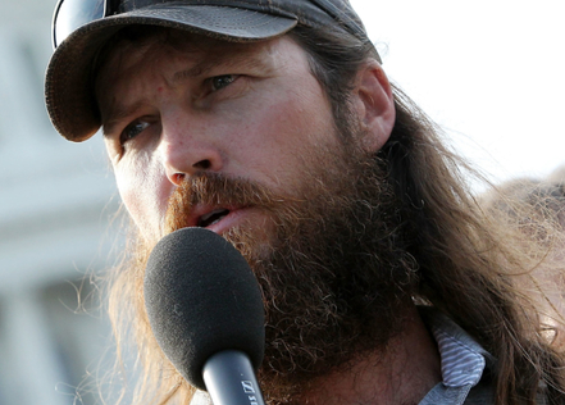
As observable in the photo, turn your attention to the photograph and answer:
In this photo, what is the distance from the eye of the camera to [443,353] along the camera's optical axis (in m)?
5.10

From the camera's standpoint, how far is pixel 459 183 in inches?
231

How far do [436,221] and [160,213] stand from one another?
718 mm

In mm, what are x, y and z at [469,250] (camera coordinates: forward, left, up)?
(5510, -341, -88)

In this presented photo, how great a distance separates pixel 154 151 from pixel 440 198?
0.72 m

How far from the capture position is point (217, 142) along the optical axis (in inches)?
196

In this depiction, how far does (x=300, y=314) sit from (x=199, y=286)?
0.62m

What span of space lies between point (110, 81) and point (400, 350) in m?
0.71

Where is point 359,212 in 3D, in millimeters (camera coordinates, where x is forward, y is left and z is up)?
(5319, -135, -17)

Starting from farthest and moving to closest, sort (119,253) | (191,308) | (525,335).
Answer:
(119,253) > (525,335) > (191,308)

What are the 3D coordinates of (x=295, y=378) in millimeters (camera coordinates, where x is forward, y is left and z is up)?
(5013, -21, -293)

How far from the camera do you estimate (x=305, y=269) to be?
16.5ft

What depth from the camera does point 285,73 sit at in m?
5.23

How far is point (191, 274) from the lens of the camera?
4.46 meters

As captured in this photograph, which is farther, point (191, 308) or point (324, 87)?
point (324, 87)

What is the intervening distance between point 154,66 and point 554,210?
191 centimetres

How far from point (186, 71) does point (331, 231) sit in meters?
0.37

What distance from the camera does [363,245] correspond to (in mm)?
5290

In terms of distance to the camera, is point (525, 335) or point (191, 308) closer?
point (191, 308)

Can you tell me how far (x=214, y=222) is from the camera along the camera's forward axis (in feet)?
16.3

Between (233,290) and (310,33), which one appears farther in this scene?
(310,33)

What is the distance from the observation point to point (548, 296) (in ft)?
19.1

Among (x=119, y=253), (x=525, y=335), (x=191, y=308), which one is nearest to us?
(x=191, y=308)
